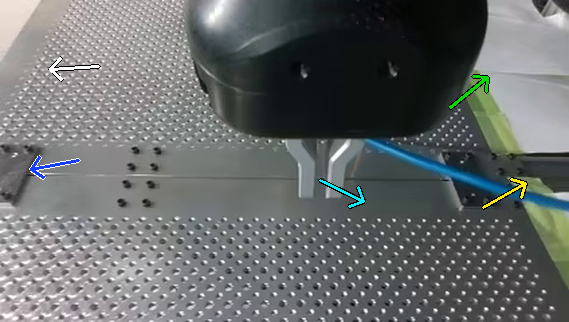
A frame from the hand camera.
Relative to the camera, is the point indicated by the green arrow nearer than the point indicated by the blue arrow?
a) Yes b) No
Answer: b
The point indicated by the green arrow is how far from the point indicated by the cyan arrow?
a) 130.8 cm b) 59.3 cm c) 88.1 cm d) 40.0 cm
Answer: d
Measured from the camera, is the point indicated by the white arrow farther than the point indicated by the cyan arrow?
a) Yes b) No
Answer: a
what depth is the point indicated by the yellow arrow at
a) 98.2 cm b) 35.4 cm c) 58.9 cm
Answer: c
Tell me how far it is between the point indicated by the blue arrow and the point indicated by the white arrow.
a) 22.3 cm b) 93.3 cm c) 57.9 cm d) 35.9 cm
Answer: a
